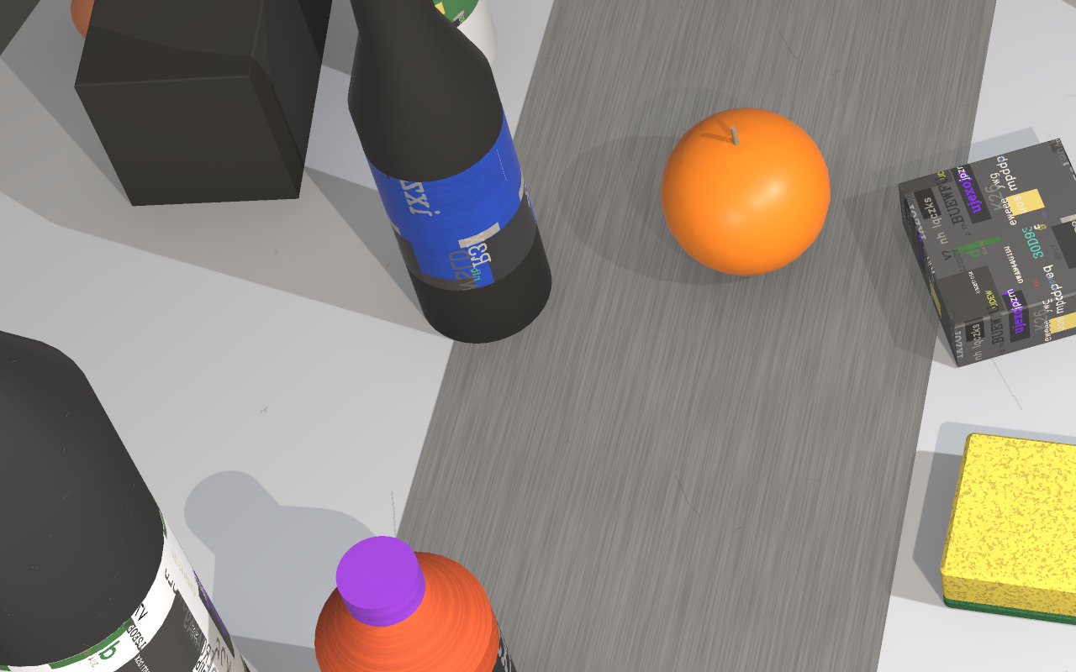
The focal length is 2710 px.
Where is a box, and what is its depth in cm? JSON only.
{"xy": [998, 249], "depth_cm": 113.1}
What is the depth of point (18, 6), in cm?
261.4
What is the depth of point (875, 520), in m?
1.101
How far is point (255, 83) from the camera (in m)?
1.193
